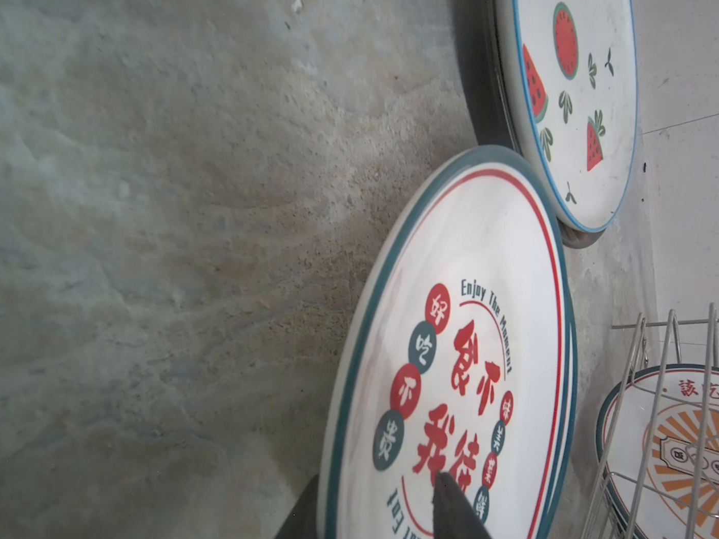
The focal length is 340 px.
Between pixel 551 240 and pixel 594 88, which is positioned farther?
pixel 594 88

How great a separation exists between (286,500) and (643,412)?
319 mm

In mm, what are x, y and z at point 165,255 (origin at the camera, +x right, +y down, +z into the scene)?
(-51, -3, 95)

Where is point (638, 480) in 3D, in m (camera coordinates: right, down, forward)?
(0.200, 0.141, 0.221)

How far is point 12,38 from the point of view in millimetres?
80

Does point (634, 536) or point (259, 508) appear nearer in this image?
point (259, 508)

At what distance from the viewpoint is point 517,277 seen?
17.4 centimetres

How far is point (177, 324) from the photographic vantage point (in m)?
0.096

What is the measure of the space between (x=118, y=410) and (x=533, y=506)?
0.711ft

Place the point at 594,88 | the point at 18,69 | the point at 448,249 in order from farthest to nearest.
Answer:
the point at 594,88 → the point at 448,249 → the point at 18,69

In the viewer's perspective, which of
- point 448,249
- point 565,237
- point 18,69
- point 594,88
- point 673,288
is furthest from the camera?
point 673,288

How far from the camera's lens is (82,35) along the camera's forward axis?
87mm

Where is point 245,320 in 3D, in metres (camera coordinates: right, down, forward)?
(-0.035, 0.015, 0.107)

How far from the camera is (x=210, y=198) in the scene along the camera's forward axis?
10.2cm

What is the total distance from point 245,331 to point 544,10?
0.743 ft

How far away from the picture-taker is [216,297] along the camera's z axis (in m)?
0.103

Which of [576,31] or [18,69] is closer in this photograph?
[18,69]

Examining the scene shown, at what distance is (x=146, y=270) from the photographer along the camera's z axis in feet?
0.303

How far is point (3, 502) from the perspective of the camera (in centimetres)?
7.5

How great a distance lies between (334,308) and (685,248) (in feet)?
1.977

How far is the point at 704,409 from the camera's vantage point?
261 millimetres

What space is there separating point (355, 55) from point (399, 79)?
2.3 cm

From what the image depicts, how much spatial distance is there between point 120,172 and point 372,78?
0.094 meters
